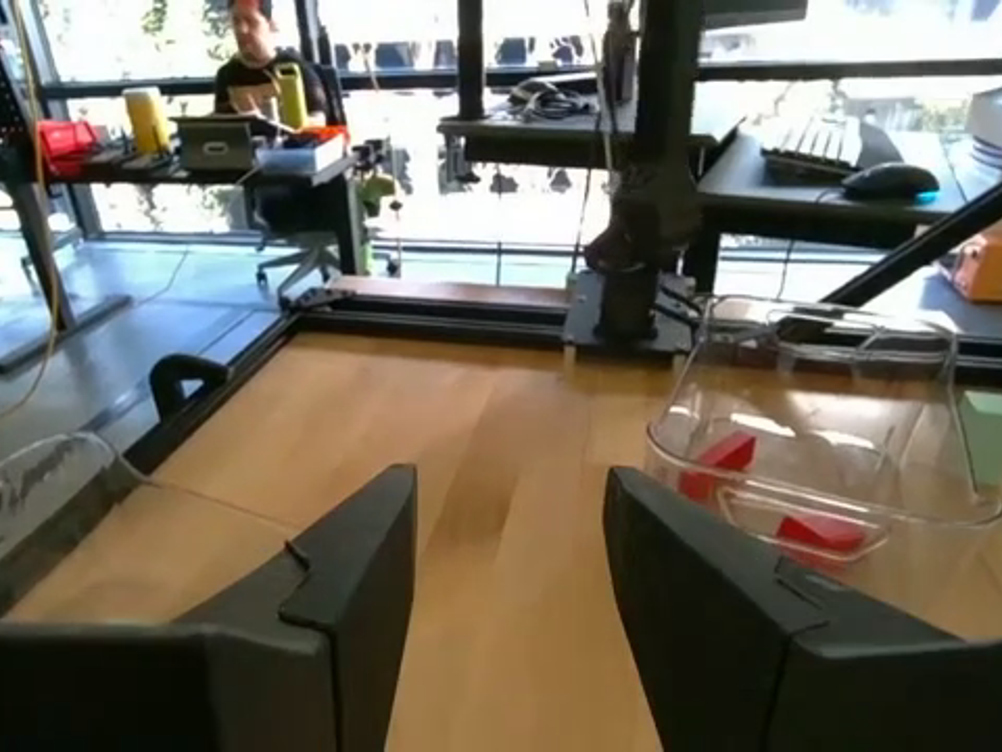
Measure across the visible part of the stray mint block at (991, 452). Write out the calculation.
True size ~ 7.1 cm
Edges: (991, 391), (991, 487)
Size in the image = 487 - 391 = 96 px
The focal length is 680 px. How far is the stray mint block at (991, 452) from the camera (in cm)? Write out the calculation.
Depth = focal length * true size / size in the image = 680 * 7.1 / 96 = 50.3 cm
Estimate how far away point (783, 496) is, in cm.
45.1
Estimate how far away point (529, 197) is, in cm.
324.3
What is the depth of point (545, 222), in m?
3.275
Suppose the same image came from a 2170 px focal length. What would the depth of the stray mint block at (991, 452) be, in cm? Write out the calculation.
Depth = focal length * true size / size in the image = 2170 * 7.1 / 96 = 160.5 cm
